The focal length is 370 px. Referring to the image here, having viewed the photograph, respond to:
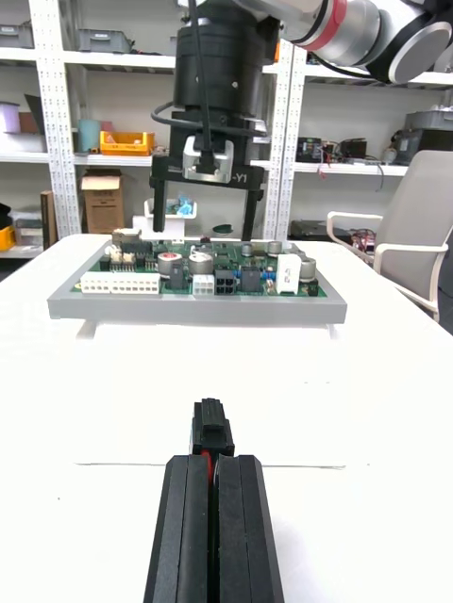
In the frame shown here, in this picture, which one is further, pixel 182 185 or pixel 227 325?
pixel 182 185

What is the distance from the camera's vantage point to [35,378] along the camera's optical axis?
0.399 meters

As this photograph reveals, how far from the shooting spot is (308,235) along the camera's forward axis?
2521mm

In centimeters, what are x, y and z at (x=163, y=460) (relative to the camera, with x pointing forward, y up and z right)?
(30.5, -13.3, -4.9)

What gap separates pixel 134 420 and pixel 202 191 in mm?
2485

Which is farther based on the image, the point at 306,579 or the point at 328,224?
the point at 328,224

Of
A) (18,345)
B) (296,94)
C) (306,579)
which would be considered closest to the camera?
(306,579)

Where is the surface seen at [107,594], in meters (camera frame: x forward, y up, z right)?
(0.216, -0.175, -0.069)

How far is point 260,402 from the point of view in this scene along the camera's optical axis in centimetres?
37.9

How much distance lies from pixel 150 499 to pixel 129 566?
4.7 centimetres

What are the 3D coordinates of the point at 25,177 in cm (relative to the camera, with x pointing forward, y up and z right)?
(256.3, 85.9, -138.4)

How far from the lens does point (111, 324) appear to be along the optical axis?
0.246m

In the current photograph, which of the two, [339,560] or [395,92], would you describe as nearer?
[339,560]

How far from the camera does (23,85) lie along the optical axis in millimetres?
2353

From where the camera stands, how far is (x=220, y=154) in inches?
11.89

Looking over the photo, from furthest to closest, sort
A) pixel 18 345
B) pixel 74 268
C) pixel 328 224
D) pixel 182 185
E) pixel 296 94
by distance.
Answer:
pixel 182 185, pixel 296 94, pixel 328 224, pixel 74 268, pixel 18 345

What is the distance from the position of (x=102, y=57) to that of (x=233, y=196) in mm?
1158

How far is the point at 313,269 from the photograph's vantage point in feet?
0.881

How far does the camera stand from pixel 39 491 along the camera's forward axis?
0.275 meters

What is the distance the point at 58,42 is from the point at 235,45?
2.301 m

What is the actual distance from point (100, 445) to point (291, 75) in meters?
2.382

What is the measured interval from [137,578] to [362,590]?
0.139 meters

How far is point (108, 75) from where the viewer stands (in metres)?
2.443
